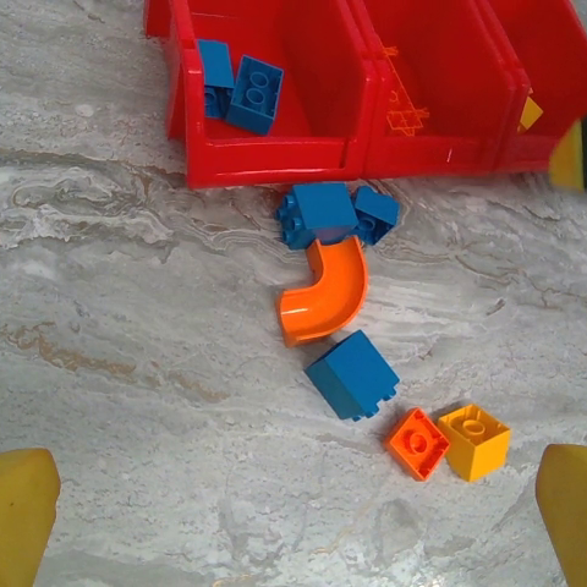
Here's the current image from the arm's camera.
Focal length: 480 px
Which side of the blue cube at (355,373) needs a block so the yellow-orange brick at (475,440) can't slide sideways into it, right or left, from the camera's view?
right
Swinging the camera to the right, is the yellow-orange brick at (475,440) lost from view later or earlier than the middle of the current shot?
later
